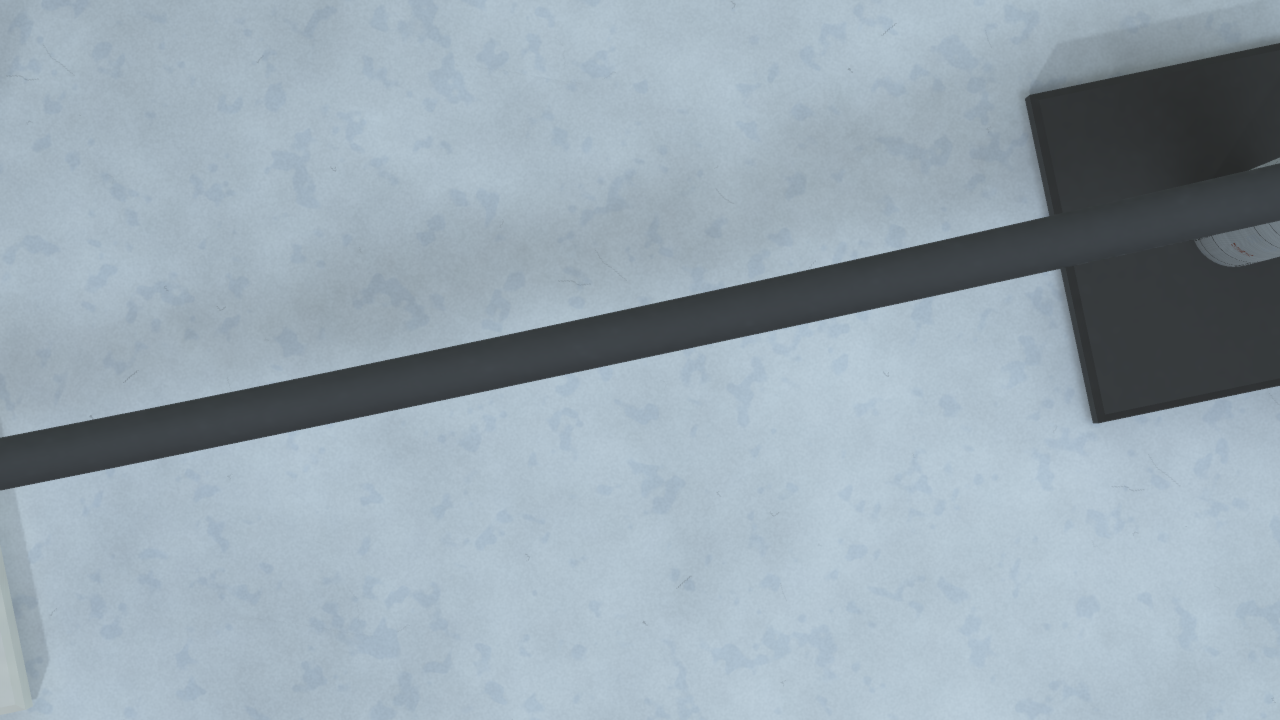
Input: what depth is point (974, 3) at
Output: 92.1 cm
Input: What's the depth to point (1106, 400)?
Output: 90.4 cm
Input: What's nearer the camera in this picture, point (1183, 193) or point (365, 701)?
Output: Point (1183, 193)
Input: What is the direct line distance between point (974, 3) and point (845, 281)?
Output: 20.1 cm
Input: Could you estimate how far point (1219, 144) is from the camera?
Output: 90.6 cm
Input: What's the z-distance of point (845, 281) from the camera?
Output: 74.3 cm
